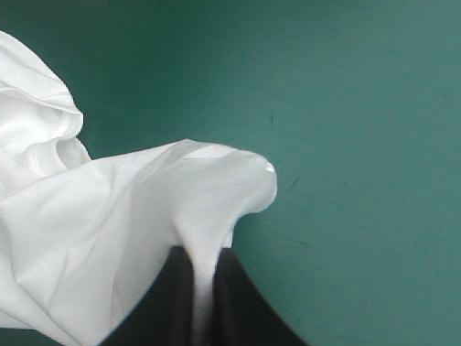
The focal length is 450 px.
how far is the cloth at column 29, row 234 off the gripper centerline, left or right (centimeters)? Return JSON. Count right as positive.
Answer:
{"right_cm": -10}
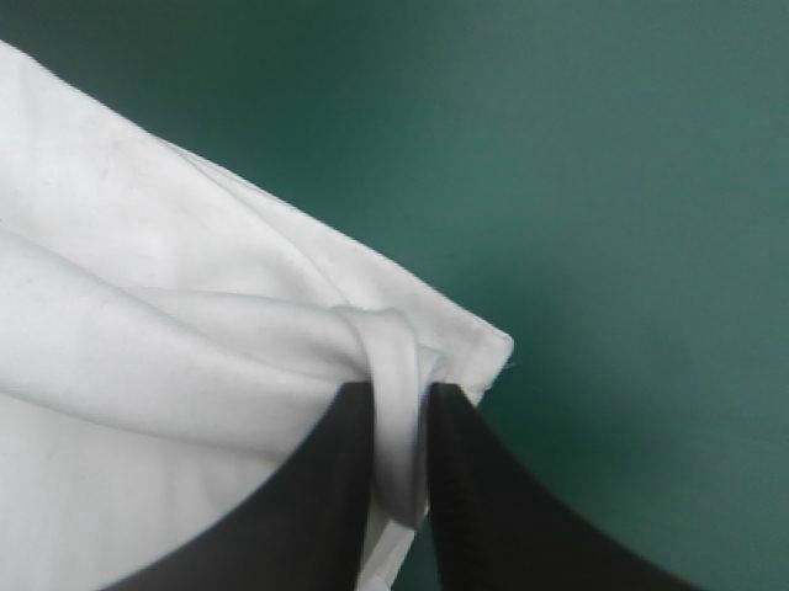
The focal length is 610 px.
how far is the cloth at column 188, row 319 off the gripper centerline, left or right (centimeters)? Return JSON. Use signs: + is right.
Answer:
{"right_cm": -6}
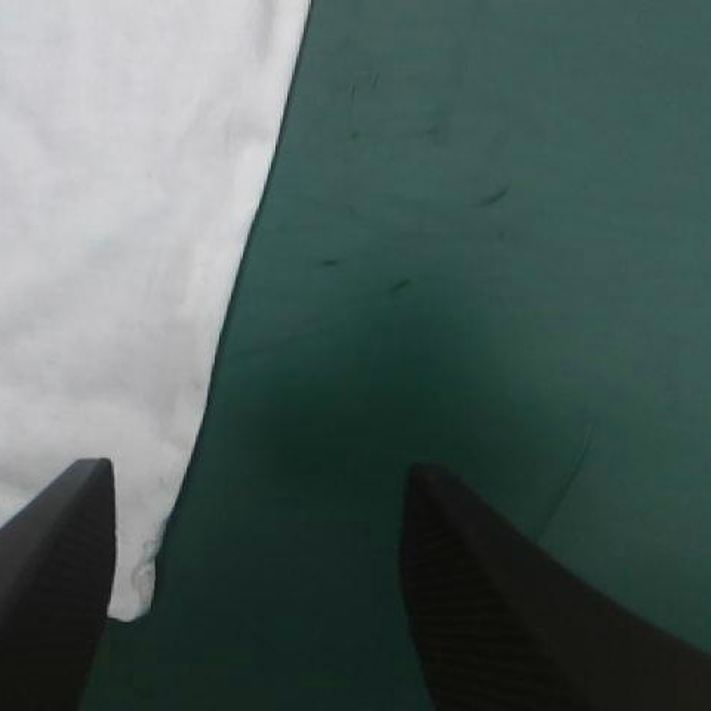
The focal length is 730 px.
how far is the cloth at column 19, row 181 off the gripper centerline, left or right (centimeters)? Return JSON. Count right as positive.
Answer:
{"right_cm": -7}
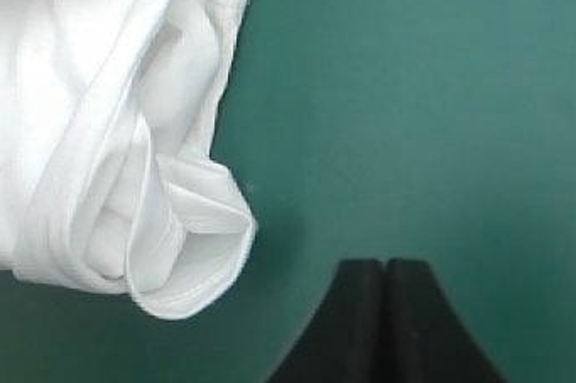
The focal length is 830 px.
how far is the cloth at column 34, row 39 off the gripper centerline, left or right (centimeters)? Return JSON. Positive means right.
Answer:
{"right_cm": -13}
